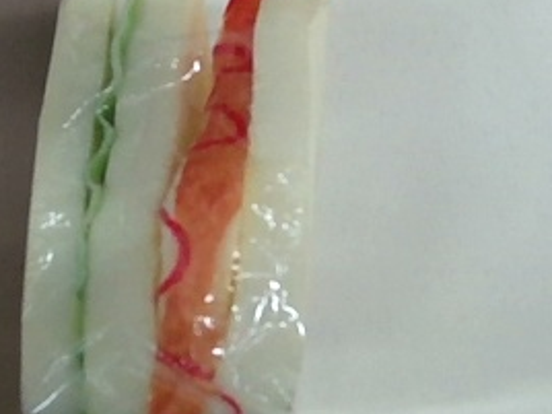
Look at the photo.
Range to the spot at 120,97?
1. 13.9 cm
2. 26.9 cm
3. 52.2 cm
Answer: 1
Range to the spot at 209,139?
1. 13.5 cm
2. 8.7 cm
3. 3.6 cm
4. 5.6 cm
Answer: 1
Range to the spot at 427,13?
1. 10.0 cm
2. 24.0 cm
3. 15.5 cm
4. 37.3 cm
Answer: 2
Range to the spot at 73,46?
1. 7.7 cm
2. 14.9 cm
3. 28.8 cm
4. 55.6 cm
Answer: 2
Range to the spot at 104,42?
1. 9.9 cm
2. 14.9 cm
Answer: 2
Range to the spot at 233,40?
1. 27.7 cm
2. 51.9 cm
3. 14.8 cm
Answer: 3
